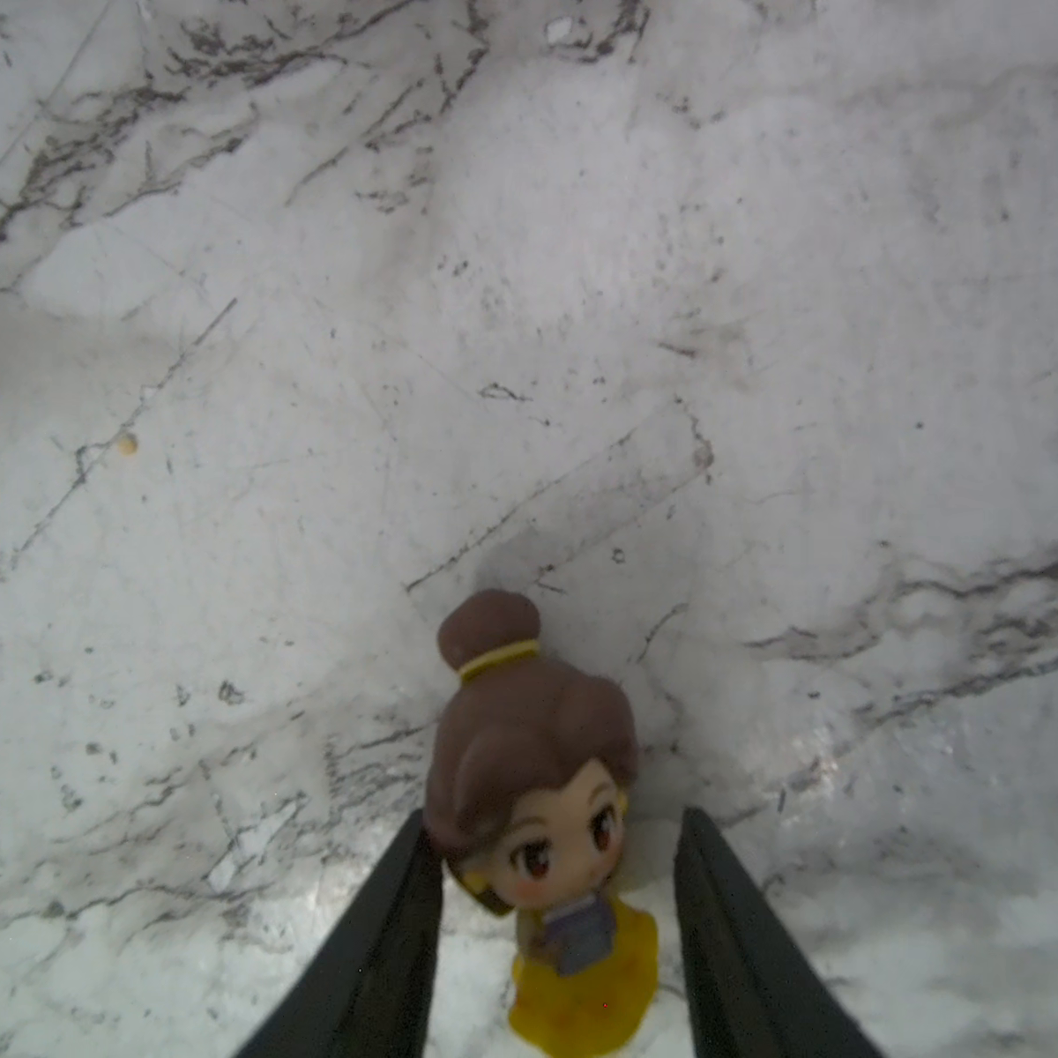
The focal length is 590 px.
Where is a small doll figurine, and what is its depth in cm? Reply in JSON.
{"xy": [538, 751], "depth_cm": 8.1}
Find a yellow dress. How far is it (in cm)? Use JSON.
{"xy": [579, 1016], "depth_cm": 8.6}
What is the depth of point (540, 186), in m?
0.10
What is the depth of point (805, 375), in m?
0.10
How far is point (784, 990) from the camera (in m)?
0.06
